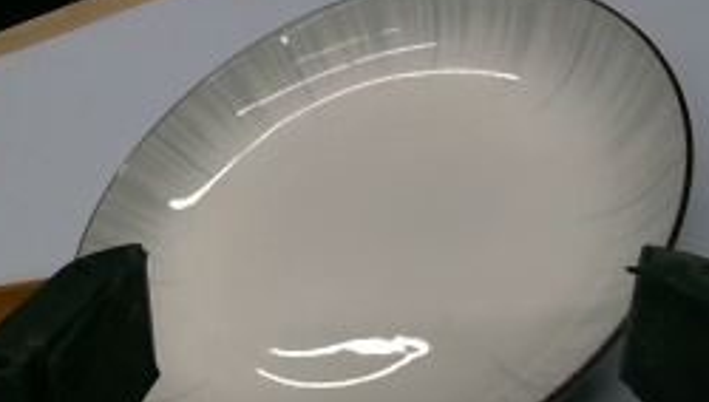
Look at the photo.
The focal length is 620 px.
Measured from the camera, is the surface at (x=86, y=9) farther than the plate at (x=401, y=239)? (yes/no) Yes
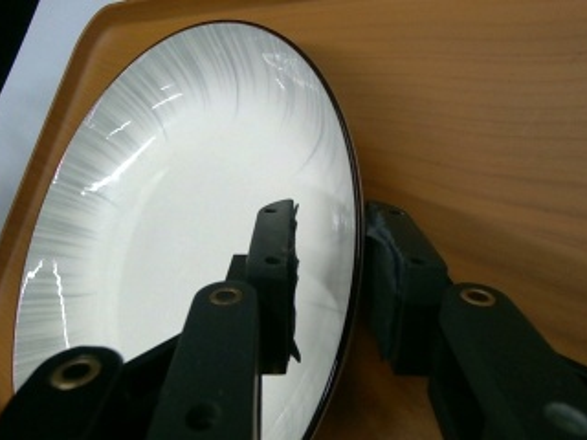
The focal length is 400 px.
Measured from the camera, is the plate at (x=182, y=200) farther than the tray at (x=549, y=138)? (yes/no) Yes
